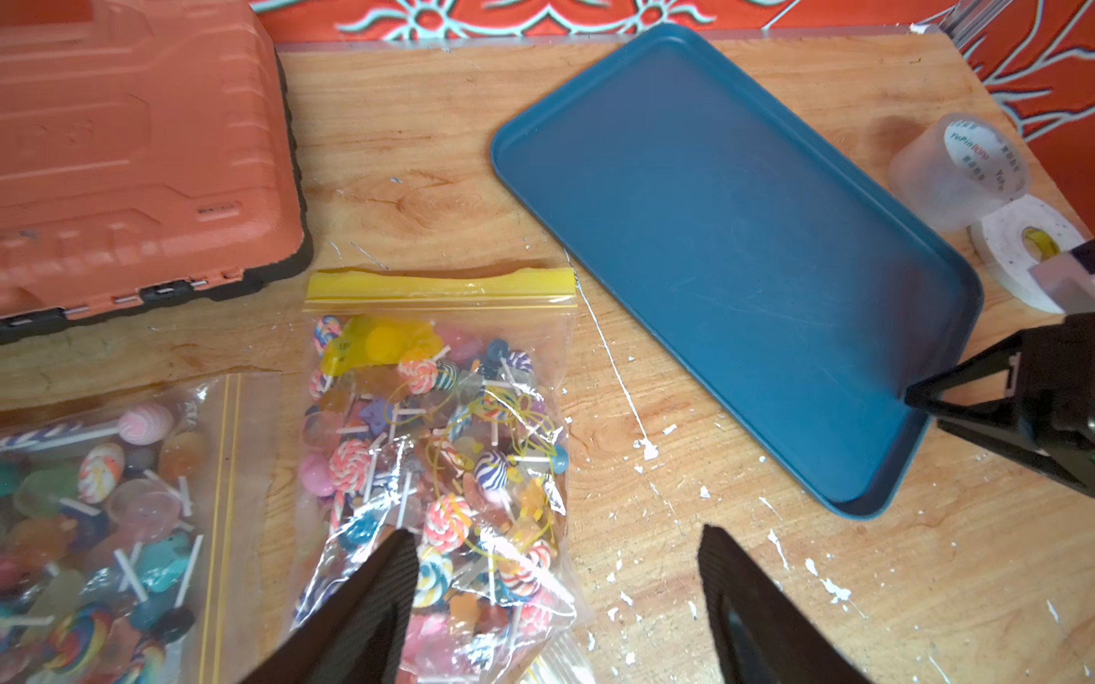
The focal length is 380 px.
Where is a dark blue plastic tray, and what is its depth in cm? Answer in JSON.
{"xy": [710, 237], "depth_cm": 32.0}
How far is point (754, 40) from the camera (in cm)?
45.3
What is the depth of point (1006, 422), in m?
0.250
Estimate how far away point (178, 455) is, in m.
0.210
